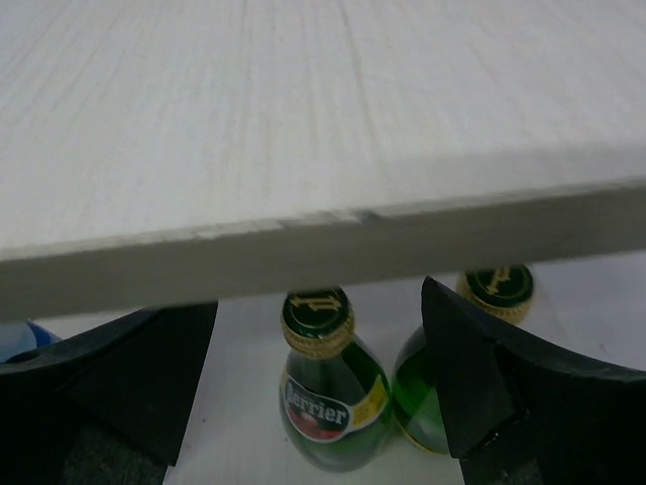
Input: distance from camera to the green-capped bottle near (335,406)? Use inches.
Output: 7.0 inches
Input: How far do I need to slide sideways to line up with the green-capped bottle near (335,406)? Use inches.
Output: 0.3 inches right
